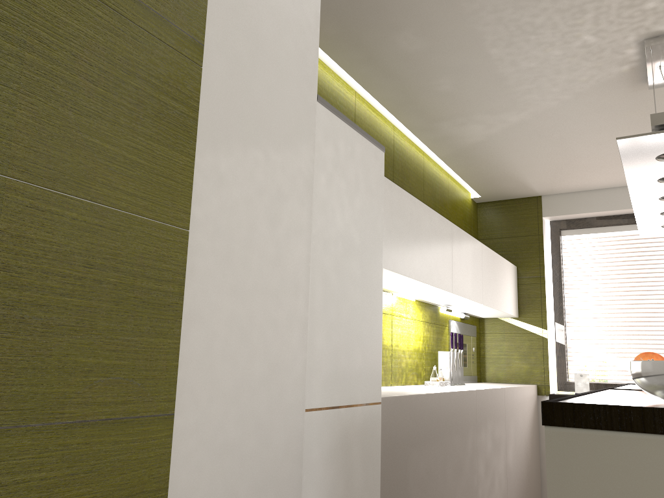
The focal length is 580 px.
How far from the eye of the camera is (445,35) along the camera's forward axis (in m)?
2.59

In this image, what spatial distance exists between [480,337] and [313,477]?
138 inches

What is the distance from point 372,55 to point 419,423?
5.65ft

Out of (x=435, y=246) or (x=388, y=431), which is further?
(x=435, y=246)

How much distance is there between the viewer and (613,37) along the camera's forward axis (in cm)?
257

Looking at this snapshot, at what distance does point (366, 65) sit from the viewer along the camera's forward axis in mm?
2869

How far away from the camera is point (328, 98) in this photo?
2945 millimetres

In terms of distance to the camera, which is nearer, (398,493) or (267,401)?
(267,401)

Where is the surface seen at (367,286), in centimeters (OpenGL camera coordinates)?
(13, -14, -214)

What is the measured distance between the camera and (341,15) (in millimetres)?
2460

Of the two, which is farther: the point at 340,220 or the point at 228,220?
the point at 340,220

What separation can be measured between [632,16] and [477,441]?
87.4 inches

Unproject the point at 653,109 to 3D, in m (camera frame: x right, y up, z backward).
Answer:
(1.82, 0.79, -3.25)

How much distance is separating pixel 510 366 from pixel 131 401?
416 cm

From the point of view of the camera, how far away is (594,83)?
2.98 metres

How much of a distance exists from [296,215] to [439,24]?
51.0 inches

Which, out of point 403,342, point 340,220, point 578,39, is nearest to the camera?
point 340,220

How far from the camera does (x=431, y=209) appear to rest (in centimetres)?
318

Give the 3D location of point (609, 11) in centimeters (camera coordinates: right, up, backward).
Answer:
(115, 98, -238)

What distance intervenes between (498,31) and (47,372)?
2293 millimetres

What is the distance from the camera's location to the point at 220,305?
1421mm

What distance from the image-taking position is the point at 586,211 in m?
4.73

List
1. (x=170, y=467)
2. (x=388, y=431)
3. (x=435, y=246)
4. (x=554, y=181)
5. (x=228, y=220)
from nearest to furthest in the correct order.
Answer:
1. (x=170, y=467)
2. (x=228, y=220)
3. (x=388, y=431)
4. (x=435, y=246)
5. (x=554, y=181)
